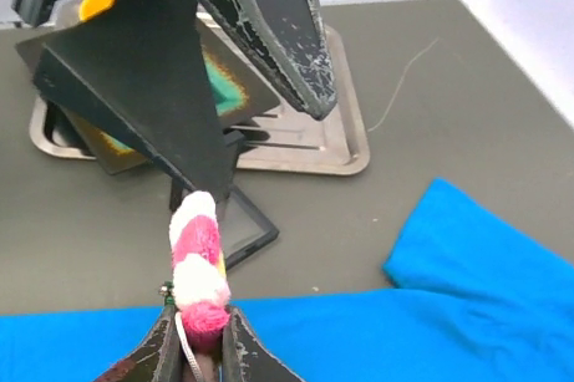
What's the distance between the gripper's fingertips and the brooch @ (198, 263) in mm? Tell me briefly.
Estimated at 30 mm.
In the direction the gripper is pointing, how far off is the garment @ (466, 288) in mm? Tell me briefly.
Roughly 177 mm.
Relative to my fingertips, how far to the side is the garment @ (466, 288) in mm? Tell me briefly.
About 231 mm right.
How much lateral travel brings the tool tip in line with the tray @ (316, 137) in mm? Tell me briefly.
I'd say 114 mm right.
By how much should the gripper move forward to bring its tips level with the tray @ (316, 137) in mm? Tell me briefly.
359 mm more.
